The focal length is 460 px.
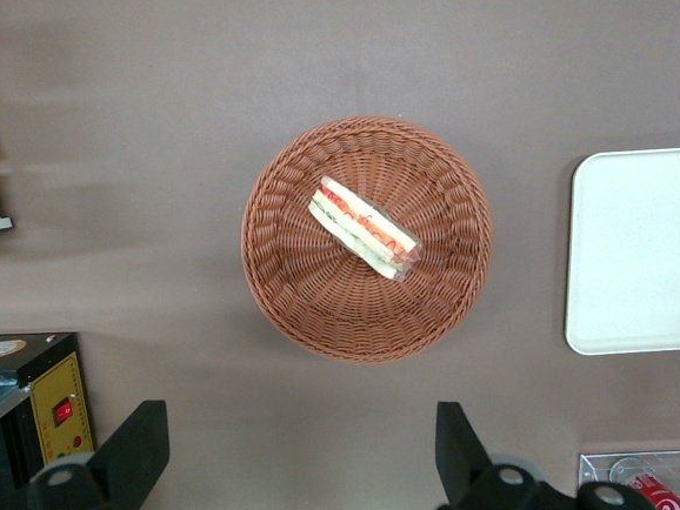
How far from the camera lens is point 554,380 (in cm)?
62.8

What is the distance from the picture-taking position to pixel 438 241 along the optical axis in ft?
1.888

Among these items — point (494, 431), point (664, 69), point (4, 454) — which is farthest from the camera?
point (494, 431)

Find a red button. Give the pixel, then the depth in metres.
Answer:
(64, 411), 0.586 metres

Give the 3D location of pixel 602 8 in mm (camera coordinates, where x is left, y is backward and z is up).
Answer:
(-304, -529, 285)

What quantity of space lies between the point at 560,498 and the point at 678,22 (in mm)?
636

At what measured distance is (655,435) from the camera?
2.112 feet

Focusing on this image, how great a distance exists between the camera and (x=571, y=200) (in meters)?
0.575

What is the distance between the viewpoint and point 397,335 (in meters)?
0.579

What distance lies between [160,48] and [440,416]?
21.96 inches

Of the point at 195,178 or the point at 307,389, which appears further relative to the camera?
the point at 307,389

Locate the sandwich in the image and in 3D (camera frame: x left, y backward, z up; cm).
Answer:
[364, 228], at (-2.6, -48.6, 2.8)

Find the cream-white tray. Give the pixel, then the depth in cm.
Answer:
(642, 250), 58.5 cm

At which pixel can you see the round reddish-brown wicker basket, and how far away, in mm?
(278, 280), 576 mm

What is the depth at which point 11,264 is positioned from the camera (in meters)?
0.602

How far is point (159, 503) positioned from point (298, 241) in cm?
46.1

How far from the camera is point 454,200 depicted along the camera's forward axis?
547 mm

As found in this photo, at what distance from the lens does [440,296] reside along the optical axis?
575mm

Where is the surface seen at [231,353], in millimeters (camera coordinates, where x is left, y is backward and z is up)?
(150, -625, -135)

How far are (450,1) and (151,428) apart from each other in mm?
555

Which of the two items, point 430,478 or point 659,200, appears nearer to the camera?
point 659,200
